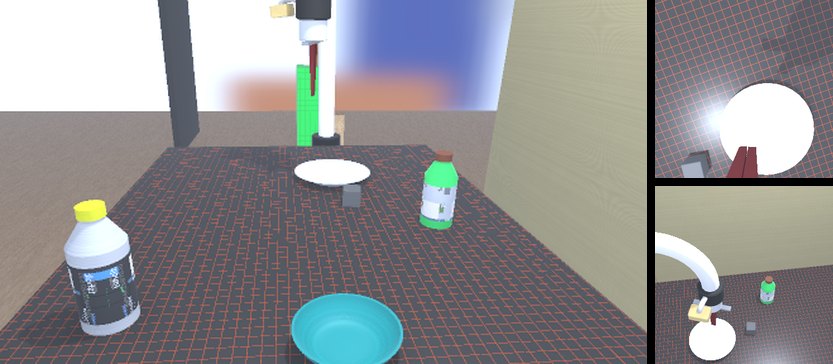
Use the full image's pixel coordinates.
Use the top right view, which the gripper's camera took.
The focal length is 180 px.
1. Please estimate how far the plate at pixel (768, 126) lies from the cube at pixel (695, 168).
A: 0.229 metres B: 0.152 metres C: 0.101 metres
B
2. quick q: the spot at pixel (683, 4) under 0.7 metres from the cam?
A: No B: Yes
B
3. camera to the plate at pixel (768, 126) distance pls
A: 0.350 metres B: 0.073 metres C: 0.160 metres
A
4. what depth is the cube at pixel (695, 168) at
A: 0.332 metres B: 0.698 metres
A
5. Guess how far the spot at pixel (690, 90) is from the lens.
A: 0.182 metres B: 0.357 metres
B
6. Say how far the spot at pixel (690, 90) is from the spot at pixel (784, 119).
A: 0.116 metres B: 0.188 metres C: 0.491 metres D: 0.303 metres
B
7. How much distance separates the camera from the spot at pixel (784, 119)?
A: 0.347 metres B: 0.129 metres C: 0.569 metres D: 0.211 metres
A
